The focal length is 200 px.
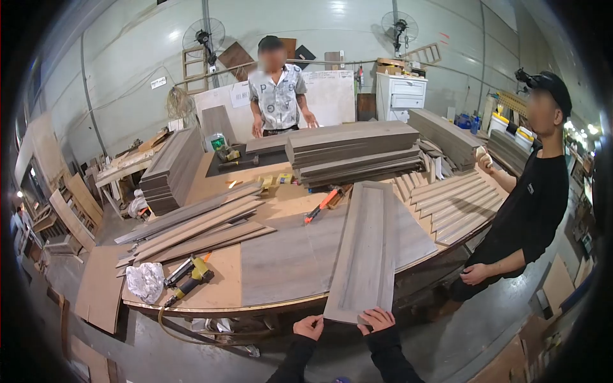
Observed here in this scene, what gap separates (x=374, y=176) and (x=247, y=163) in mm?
740

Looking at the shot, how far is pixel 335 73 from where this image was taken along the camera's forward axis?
7.861ft

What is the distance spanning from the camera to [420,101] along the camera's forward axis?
237.8 cm

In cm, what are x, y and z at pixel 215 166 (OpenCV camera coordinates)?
(-60.1, -13.0, 117.2)

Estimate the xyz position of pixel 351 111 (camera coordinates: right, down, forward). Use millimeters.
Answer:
(648, -1137, 2773)

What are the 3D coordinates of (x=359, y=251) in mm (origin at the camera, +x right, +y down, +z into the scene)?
(179, 225, 646)

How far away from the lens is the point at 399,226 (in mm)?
719

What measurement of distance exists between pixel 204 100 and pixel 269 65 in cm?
163.4

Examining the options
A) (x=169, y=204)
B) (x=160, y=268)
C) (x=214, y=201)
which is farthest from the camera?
(x=169, y=204)

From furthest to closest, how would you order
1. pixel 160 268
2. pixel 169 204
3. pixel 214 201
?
pixel 169 204, pixel 214 201, pixel 160 268

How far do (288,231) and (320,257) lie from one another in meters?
0.17

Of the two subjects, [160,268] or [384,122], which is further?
[384,122]

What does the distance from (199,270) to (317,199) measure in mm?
595

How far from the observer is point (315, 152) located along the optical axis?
0.82 m

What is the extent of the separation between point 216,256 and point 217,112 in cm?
232.9

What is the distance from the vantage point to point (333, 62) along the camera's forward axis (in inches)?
91.39

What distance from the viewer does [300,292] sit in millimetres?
548

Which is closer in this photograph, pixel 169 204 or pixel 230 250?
pixel 230 250

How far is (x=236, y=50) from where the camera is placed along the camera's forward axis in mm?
1954

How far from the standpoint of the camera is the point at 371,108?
2.79 metres

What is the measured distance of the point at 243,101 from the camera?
236.2 cm

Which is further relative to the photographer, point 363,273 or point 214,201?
point 214,201

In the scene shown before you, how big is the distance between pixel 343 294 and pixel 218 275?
0.43m
